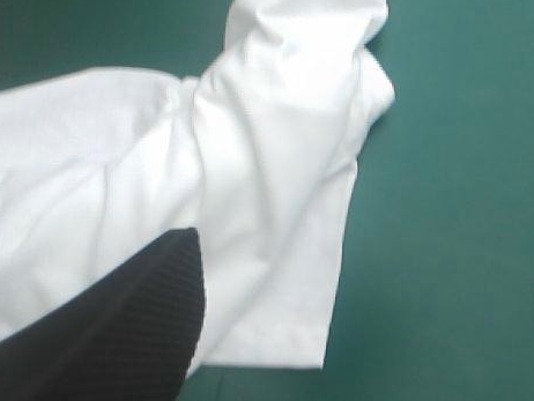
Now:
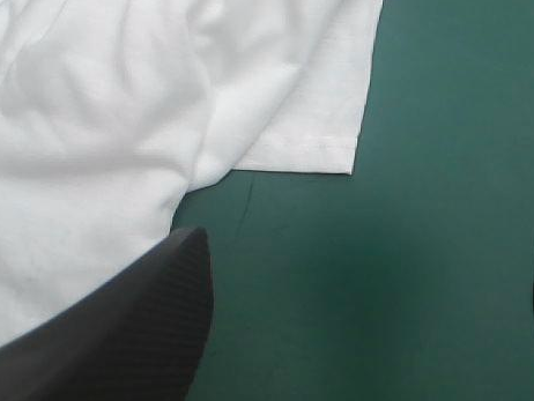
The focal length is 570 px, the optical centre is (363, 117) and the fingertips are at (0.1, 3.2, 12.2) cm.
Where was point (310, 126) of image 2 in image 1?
[281, 316]
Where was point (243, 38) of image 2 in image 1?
[216, 239]
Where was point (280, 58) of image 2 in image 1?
[252, 254]
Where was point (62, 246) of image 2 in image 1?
out of view
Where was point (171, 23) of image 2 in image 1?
[144, 238]
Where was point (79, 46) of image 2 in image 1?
[52, 260]
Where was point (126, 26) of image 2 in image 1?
[100, 240]
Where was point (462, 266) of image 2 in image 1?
out of view
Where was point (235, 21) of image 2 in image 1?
[208, 225]
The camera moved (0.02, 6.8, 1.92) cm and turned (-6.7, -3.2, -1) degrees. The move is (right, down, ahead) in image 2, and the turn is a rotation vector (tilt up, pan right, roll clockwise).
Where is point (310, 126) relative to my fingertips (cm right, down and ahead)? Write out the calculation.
Same point in image 1: (281, 316)
Lens distortion: small
With the camera's turn undone = (281, 316) rotated by (6.7, 3.2, 1) degrees = (313, 242)
Parallax in y = 242 - 126 = 116 px
Pixels from centre = 242 - 117 = 125 px
Depth = (focal length · move down - pixels from centre · move ahead) / parallax = (570 · 6.8 - 125 · 1.92) / 116 = (3876 - 240) / 116 = 3636 / 116 = 31.3 cm
Right of the camera = (x - centre x) · depth / focal length = (310 - 363) · 31.3 / 570 = -2.9 cm
Down from the camera = (y - centre y) · depth / focal length = (126 - 117) · 31.3 / 570 = 0.5 cm
From the fingertips = (right, down, depth) - fingertips = (-2.9, 0.5, 31.3) - (0.1, 3.2, 12.2) = (-3.0, -2.7, 19.1) cm
Between the fingers? no
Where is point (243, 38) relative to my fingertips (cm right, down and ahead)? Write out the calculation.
Same point in image 1: (216, 239)
Lens distortion: small
With the camera's turn undone = (216, 239) rotated by (6.7, 3.2, 1) degrees = (250, 167)
Parallax in y = 167 - 38 = 129 px
Pixels from centre = 167 - 117 = 50 px
Depth = (focal length · move down - pixels from centre · move ahead) / parallax = (570 · 6.8 - 50 · 1.92) / 129 = (3876 - 96) / 129 = 3780 / 129 = 29.3 cm
Right of the camera = (x - centre x) · depth / focal length = (243 - 363) · 29.3 / 570 = -6.2 cm
Down from the camera = (y - centre y) · depth / focal length = (38 - 117) · 29.3 / 570 = -4.1 cm
From the fingertips = (right, down, depth) - fingertips = (-6.2, -4.1, 29.3) - (0.1, 3.2, 12.2) = (-6.3, -7.3, 17.1) cm
Between the fingers? no
